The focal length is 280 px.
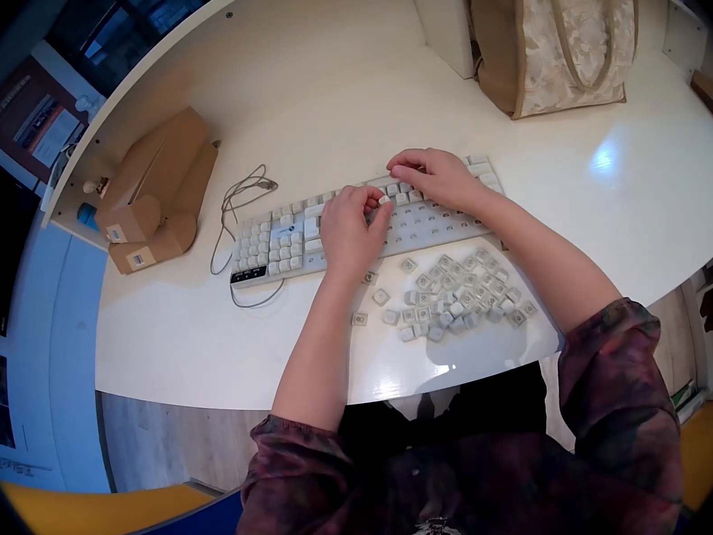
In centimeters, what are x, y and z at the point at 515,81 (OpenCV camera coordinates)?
(23.6, -27.2, 28.6)

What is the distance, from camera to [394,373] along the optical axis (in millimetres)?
308

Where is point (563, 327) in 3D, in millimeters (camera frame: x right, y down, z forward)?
(221, 65, 229)

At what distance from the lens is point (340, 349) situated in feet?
1.011

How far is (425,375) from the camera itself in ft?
0.973

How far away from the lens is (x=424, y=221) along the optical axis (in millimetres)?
343

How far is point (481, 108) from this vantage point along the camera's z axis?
392mm

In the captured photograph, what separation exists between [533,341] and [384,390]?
0.187 metres

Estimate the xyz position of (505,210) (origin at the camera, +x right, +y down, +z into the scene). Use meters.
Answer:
(0.158, -0.059, 0.259)

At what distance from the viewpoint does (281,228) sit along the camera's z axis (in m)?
0.412

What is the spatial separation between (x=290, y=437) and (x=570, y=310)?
315 mm

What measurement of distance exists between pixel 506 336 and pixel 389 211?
21.3cm

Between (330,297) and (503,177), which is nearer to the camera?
(330,297)

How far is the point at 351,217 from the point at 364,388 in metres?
0.205

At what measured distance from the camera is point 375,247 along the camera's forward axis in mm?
329

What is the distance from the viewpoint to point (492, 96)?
14.75 inches

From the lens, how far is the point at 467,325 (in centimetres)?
29.0

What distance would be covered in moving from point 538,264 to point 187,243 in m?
0.597

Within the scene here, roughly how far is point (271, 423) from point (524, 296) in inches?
12.94
